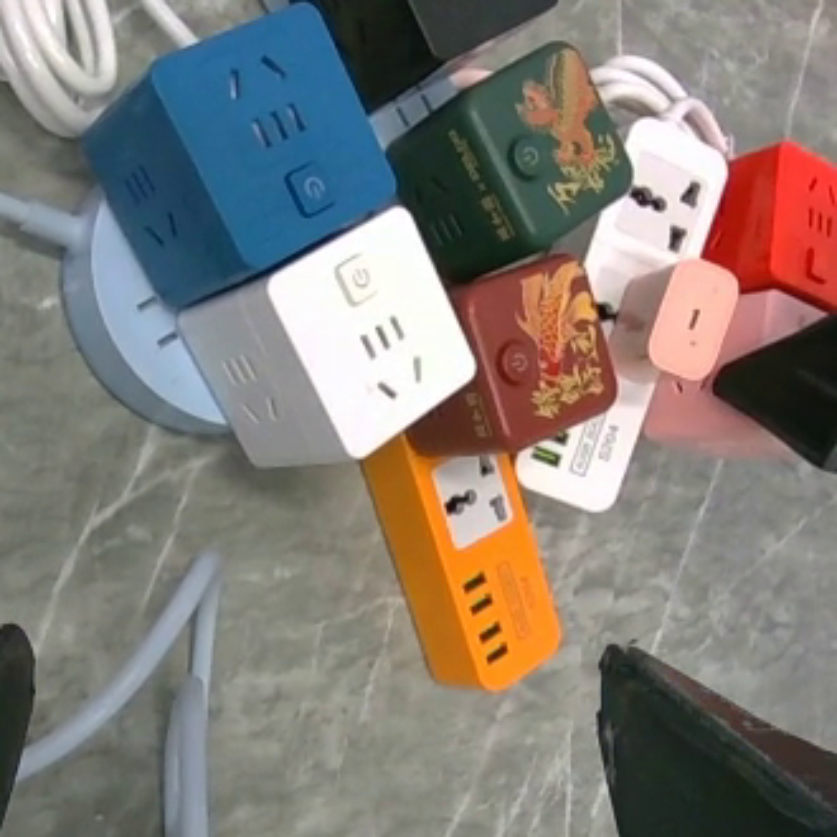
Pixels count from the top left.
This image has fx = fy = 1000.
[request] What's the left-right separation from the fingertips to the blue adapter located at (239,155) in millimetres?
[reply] 26 millimeters left
